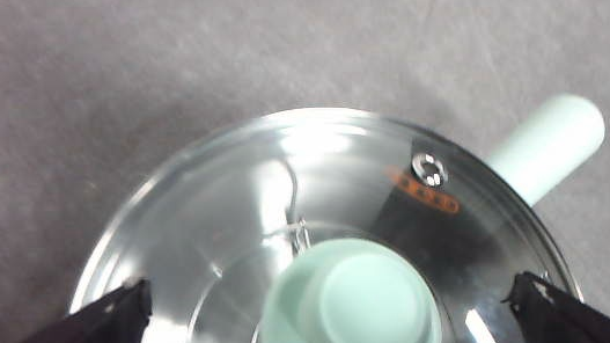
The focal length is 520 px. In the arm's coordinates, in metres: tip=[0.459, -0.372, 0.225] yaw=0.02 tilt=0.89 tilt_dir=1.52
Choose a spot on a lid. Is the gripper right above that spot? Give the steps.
Lid: pixel (220, 221)
Where the gripper would land: (336, 292)
Error right in the image ≈ -0.037 m
Error up in the image ≈ 0.041 m
Image right, in the arm's axes = (cos(yaw), sin(yaw)) = (cos(0.02), sin(0.02)) = (1.000, 0.020)
Image up, in the arm's axes = (-sin(yaw), cos(yaw)) = (-0.020, 1.000)
Move = error right · image right + error up · image up = -0.037 · (1.000, 0.020) + 0.041 · (-0.020, 1.000) = (-0.038, 0.040) m
New position = tip + move = (0.459, -0.372) + (-0.038, 0.040) = (0.421, -0.332) m
Length of the move = √((-0.038)² + 0.040²) = 0.055 m
Lined up (within 0.02 m)? 0.055 ≥ 0.02, so no
